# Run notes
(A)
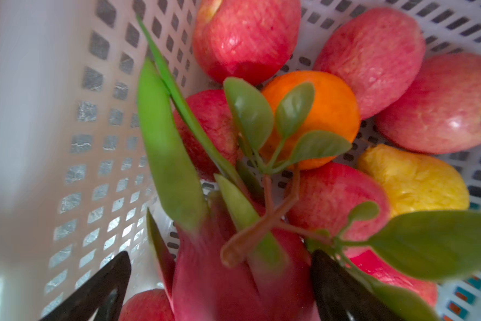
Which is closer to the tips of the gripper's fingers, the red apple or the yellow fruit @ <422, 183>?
The red apple.
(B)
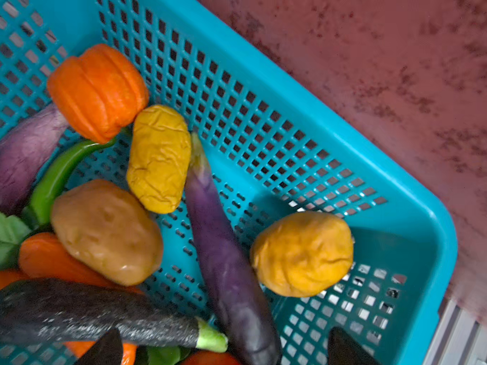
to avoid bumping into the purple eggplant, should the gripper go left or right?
Left.
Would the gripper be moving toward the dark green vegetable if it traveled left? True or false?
True.
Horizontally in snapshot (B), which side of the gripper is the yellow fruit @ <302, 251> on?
Right.
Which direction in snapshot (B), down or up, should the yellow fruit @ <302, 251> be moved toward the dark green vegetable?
Down.
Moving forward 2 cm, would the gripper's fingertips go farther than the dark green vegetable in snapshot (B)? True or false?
False.
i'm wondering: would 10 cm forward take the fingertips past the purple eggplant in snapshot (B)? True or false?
True.
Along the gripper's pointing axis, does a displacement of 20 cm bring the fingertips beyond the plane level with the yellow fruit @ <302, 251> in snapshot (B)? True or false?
True.
